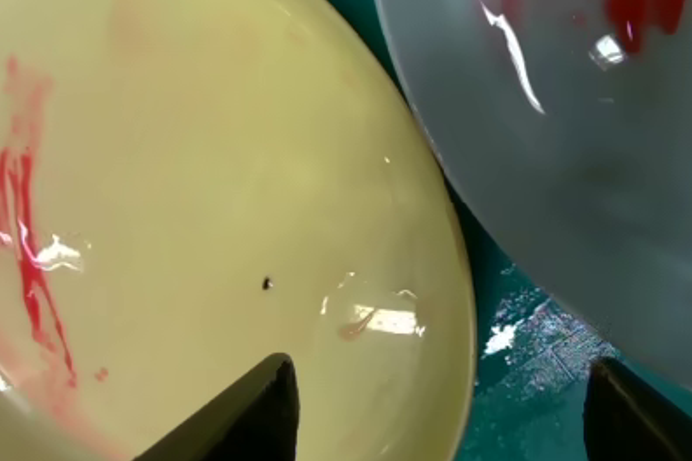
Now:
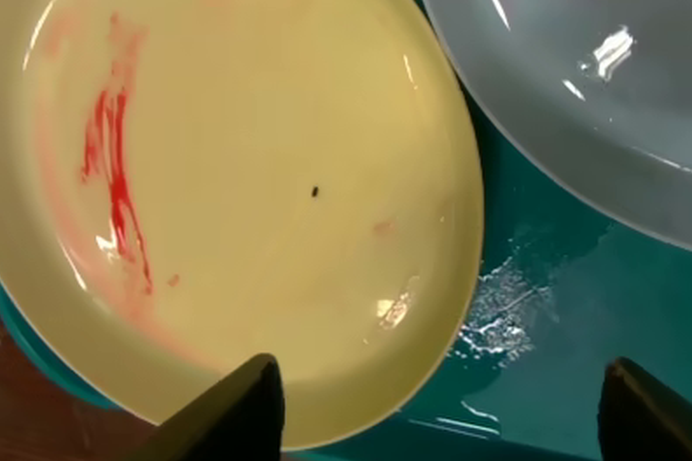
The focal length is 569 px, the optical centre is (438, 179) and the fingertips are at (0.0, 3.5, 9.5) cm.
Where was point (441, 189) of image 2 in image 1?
[423, 287]
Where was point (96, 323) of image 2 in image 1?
[11, 418]
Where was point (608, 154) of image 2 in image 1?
[643, 272]
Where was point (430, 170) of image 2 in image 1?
[411, 260]
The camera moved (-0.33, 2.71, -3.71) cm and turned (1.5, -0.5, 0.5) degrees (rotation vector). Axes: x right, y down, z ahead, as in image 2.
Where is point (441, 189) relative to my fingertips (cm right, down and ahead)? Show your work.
In image 1: (423, 287)
Lens distortion: small
Corrected for the turn = (423, 287) rotated by (-1.5, 0.5, -0.5) degrees = (429, 303)
Disparity in y = 303 - 189 = 114 px
Pixels from centre = 303 - 179 = 124 px
Depth = (focal length * move down - pixels from centre * move ahead) / disparity = (569 * 2.71 - 124 * (-3.71)) / 114 = (1541.99 - (-460.04)) / 114 = 2002.03 / 114 = 17.6 cm
Right of the camera = (x - centre x) * depth / focal length = (441 - 438) * 17.6 / 569 = 0.1 cm
Down from the camera = (y - centre y) * depth / focal length = (189 - 179) * 17.6 / 569 = 0.3 cm
From the fingertips = (right, down, depth) - fingertips = (0.1, 0.3, 17.6) - (0.0, 3.5, 9.5) = (0.1, -3.2, 8.1) cm
Between the fingers? no
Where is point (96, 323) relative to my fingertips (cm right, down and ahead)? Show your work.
In image 1: (11, 418)
Lens distortion: small
Corrected for the turn = (11, 418) rotated by (-1.5, 0.5, -0.5) degrees = (16, 438)
Disparity in y = 438 - 323 = 115 px
Pixels from centre = 438 - 179 = 259 px
Depth = (focal length * move down - pixels from centre * move ahead) / disparity = (569 * 2.71 - 259 * (-3.71)) / 115 = (1541.99 - (-960.89)) / 115 = 2502.88 / 115 = 21.8 cm
Right of the camera: about -13.3 cm
Down from the camera: about 5.6 cm
From the fingertips = (right, down, depth) - fingertips = (-13.3, 5.6, 21.8) - (0.0, 3.5, 9.5) = (-13.3, 2.1, 12.3) cm
Between the fingers? no
